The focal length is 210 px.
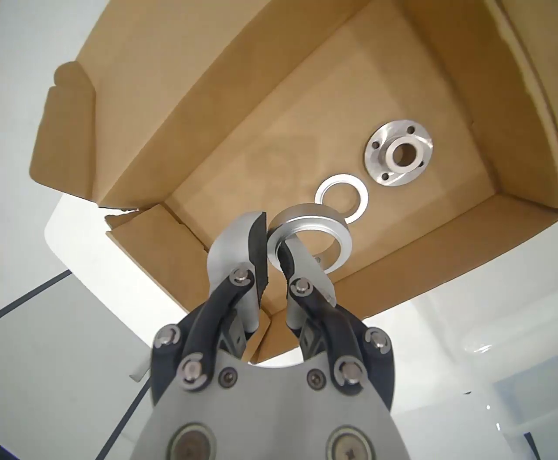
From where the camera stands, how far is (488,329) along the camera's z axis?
0.238 meters

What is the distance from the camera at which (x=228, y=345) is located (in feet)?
0.243

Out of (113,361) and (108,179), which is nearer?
(108,179)

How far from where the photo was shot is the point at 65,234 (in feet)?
0.981

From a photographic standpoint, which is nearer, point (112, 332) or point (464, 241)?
point (464, 241)

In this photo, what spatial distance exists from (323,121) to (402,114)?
0.067m

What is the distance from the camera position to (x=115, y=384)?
1.570ft

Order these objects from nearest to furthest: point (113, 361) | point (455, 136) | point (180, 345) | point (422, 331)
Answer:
1. point (180, 345)
2. point (455, 136)
3. point (422, 331)
4. point (113, 361)

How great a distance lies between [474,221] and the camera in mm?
177

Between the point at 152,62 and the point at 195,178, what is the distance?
10.7 cm

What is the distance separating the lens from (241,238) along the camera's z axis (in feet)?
0.291

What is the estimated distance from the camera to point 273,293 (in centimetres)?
26.7

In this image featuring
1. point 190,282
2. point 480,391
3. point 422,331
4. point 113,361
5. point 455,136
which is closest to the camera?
point 455,136

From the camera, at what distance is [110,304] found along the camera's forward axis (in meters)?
0.333

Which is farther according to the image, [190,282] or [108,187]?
[190,282]

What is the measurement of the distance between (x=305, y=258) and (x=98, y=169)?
22.8 centimetres

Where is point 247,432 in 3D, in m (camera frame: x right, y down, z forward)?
(-0.006, 0.047, 0.046)

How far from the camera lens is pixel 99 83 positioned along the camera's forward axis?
260 mm

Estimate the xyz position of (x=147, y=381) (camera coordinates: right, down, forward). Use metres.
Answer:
(-0.341, 0.408, 0.544)

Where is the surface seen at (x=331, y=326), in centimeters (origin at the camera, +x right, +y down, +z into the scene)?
(2.1, 3.2, 7.1)

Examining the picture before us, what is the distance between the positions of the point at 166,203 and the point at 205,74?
155mm

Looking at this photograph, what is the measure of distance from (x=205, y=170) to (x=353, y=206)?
0.160 meters

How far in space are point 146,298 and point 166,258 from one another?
148mm
